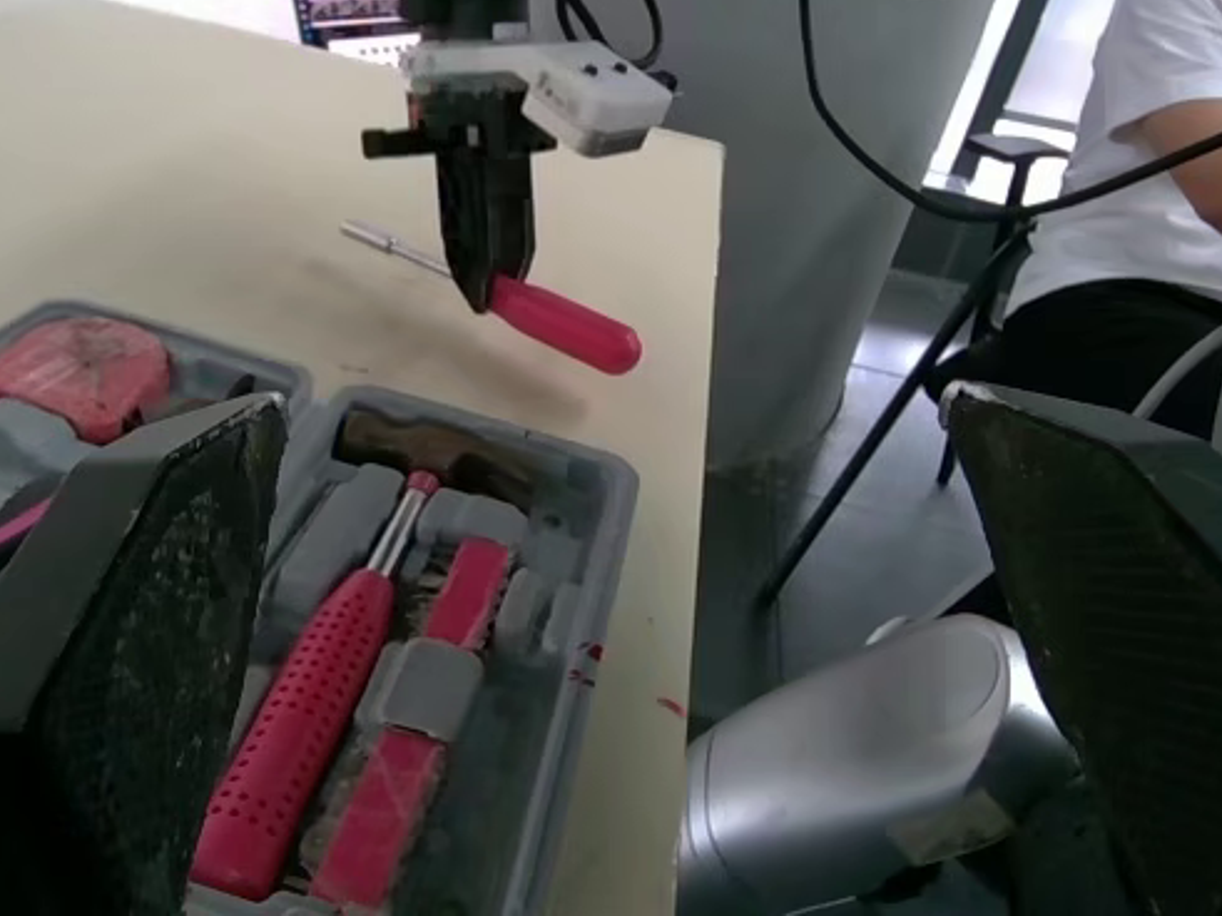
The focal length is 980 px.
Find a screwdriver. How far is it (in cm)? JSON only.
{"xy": [260, 802], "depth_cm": 22.1}
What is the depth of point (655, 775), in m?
0.267
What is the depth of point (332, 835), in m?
0.219
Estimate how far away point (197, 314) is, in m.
0.421
